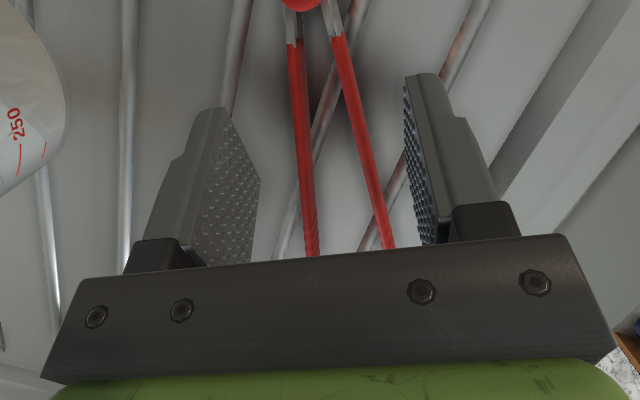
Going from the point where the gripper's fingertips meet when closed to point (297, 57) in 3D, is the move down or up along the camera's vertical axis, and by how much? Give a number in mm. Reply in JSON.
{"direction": "up", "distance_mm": 30}

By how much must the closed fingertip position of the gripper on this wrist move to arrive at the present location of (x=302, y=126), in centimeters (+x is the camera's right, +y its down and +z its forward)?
(-0.8, -0.7, 1.9)

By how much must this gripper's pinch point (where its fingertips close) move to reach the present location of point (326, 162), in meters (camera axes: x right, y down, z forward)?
(0.002, 0.004, 0.054)

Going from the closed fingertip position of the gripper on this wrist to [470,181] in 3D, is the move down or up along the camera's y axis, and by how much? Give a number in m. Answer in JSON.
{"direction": "down", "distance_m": 0.018}

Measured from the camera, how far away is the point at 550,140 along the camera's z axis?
0.533 feet

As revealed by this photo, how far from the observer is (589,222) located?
0.19 meters

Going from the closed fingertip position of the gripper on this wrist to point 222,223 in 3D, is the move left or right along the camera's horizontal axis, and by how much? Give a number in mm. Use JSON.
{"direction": "left", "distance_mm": 29}

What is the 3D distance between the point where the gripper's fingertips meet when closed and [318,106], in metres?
0.04

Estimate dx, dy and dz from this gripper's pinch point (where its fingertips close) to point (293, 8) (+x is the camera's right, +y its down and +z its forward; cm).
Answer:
(-1.0, -4.0, -0.9)

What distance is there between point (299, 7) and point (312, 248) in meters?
0.10

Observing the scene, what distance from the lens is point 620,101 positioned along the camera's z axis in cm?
15.2

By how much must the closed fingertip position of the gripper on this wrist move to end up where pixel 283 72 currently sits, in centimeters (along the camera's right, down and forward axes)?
(-1.7, -3.4, 3.3)

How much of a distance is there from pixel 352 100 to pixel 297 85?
2.1 cm

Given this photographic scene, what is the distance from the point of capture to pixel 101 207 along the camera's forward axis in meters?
0.21

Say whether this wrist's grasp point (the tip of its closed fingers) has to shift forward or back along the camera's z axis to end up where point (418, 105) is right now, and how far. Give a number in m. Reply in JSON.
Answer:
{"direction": "back", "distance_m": 0.029}

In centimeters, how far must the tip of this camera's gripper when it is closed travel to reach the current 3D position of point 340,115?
4.5

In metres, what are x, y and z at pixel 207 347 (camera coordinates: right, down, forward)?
(-0.019, 0.025, 0.063)

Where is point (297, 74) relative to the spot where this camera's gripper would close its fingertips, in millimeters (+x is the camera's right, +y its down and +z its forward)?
(-9, -24, 8)

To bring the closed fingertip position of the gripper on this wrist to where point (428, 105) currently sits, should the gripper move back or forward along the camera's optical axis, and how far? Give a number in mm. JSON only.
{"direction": "back", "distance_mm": 30}
